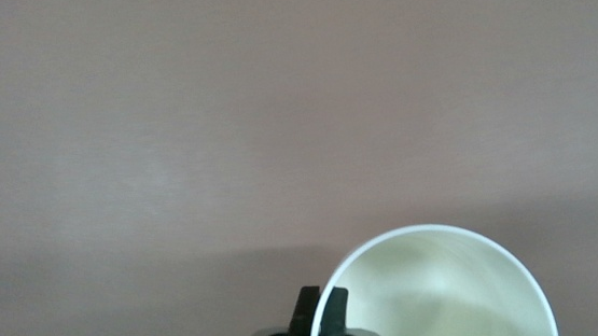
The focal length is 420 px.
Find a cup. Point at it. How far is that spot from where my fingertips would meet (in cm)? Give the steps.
Where the fingertips would meet: pixel (322, 327), depth ≈ 16.4 cm
Cup: pixel (436, 285), depth ≈ 19.2 cm
Forward = object depth - fingertip depth = 19.2 - 16.4 = 2.8 cm
Right of the fingertips ≈ 5.1 cm
Down from the fingertips ≈ -0.9 cm
Straight-line distance = √(forward² + right² + down²) = √(2.8² + 5.1² + (-0.9)²) = 5.9 cm
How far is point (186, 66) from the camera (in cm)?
27.2
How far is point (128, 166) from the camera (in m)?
0.26
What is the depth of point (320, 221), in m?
0.27
